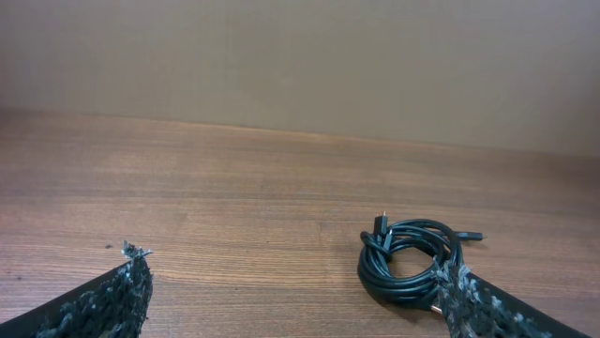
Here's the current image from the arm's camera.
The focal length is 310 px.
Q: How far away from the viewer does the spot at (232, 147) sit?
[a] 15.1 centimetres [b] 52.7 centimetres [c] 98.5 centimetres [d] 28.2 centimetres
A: b
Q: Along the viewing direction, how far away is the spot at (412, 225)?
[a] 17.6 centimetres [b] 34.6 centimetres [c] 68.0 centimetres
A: b
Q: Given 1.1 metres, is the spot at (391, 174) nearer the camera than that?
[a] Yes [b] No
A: a
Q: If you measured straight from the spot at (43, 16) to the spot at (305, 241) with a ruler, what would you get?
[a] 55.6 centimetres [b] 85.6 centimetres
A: a
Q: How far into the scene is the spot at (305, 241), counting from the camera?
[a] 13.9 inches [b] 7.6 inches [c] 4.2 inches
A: a
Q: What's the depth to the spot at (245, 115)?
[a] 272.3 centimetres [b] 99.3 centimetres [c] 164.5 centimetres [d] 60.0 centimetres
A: d
